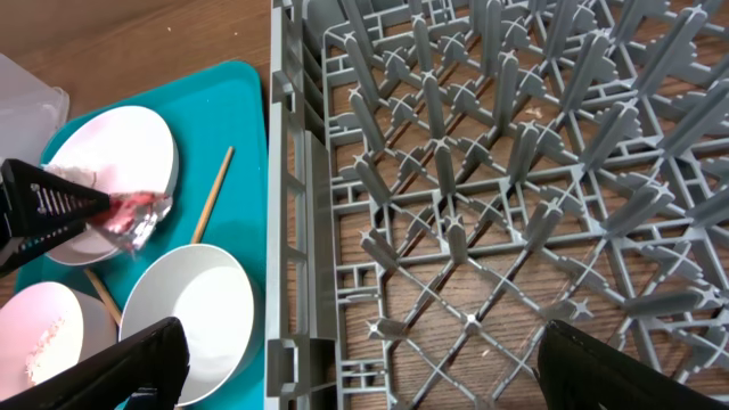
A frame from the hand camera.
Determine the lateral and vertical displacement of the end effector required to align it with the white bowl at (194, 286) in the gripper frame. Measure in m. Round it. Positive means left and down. [0.15, 0.14]
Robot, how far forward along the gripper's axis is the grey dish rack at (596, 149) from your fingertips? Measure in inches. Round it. 7
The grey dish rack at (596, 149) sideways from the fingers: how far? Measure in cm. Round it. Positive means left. -16
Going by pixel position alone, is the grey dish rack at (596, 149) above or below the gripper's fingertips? above
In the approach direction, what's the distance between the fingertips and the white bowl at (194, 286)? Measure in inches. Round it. 8
